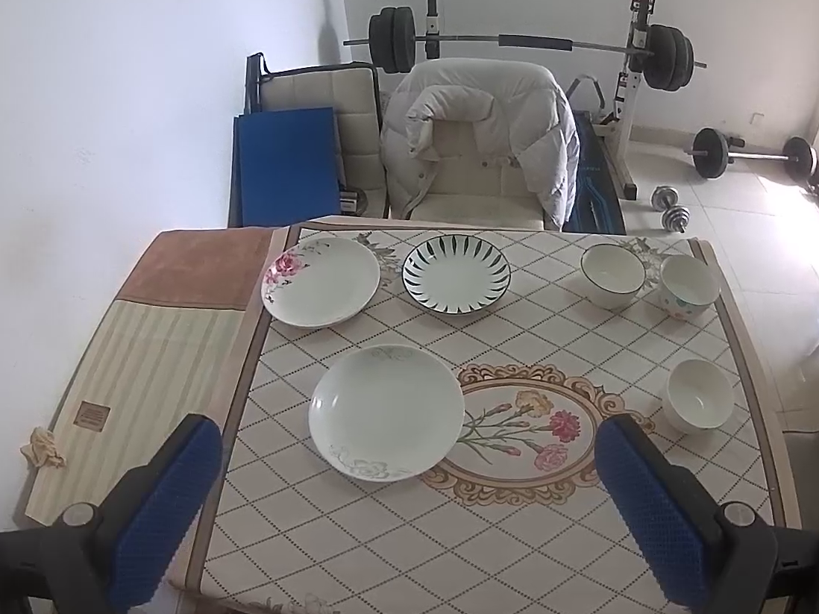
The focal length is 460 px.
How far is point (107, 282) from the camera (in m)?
0.783
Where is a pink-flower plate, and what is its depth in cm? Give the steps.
Location: (320, 280)
Edges: (273, 317), (368, 248)
Apparent size = √((368 - 273)² + (317 - 248)²) = 117 px
Physical size ≈ 21.5 cm
Depth = focal length · physical size / apparent size = 460 · 21.5 / 117 = 84.5 cm
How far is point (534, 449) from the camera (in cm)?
56.8
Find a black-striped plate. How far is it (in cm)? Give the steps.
Location: (456, 274)
Edges: (401, 274), (511, 274)
Apparent size = 511 - 401 = 110 px
Physical size ≈ 18.8 cm
Depth = focal length · physical size / apparent size = 460 · 18.8 / 110 = 78.6 cm
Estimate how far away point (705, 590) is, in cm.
6.1
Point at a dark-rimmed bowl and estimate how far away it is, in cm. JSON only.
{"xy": [613, 274], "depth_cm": 74.2}
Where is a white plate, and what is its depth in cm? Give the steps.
Location: (387, 412)
Edges: (308, 428), (463, 397)
Apparent size = √((463 - 308)² + (428 - 397)²) = 158 px
Physical size ≈ 21.7 cm
Depth = focal length · physical size / apparent size = 460 · 21.7 / 158 = 63.2 cm
